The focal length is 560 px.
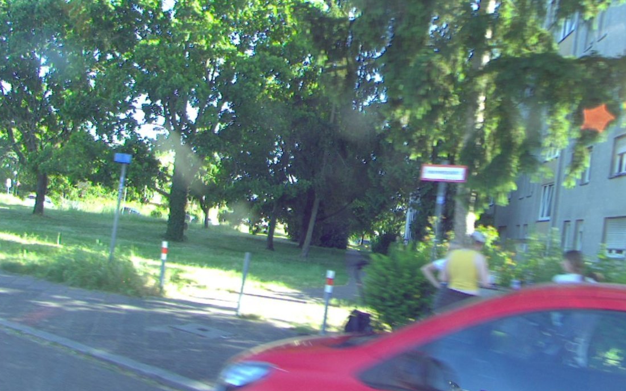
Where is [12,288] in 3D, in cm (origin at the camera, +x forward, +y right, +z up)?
(859, -469, -140)

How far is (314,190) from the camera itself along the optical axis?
2829cm

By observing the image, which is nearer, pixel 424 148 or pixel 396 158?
pixel 424 148

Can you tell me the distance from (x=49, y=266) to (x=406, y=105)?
23.9 feet

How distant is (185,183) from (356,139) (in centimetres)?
916

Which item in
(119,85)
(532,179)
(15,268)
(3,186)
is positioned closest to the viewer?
(532,179)

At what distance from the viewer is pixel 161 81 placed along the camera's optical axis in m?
23.1

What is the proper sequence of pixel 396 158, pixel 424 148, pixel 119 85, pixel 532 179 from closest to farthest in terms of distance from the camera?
pixel 532 179 < pixel 424 148 < pixel 119 85 < pixel 396 158

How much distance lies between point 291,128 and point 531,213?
1321 cm

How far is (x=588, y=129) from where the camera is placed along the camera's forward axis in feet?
27.6

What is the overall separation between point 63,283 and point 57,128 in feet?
90.0

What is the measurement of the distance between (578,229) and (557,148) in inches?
486

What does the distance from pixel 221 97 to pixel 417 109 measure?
766 inches

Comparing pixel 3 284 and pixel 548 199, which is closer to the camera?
pixel 3 284

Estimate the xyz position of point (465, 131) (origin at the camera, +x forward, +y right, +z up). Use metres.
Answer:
(10.03, 2.70, 1.09)

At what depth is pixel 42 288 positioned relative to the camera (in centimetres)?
887

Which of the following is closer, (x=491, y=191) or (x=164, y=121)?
(x=491, y=191)

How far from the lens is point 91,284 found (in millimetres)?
9344

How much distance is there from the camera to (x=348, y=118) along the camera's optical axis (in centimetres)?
2969

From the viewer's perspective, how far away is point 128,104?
2482cm

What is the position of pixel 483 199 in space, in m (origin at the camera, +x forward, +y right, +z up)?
(9.06, 2.74, -0.06)

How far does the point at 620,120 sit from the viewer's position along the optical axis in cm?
827

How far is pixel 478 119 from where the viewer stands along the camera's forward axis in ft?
33.4
